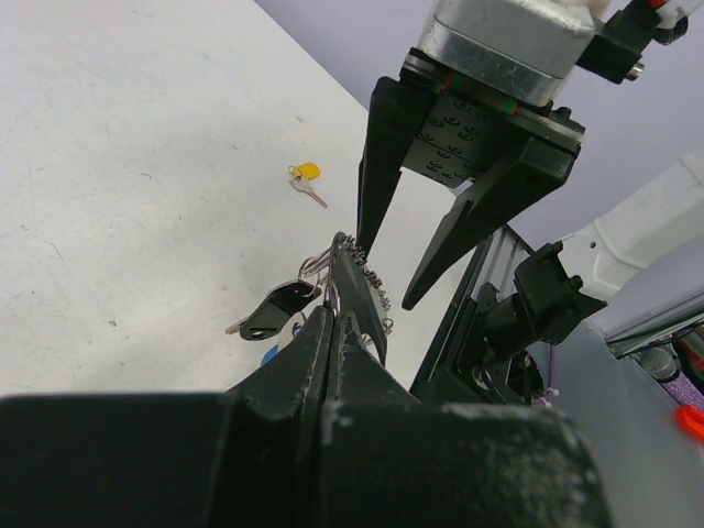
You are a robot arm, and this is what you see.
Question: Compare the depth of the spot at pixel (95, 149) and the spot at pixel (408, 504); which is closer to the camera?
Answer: spot at pixel (408, 504)

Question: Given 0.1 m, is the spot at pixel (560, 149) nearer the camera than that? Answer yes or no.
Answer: no

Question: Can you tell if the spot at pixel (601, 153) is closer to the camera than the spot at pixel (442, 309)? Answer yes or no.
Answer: no

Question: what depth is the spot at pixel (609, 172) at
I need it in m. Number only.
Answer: 0.673

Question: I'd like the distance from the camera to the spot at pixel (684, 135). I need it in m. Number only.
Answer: 0.606

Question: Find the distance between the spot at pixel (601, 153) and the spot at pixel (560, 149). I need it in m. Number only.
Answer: 0.598

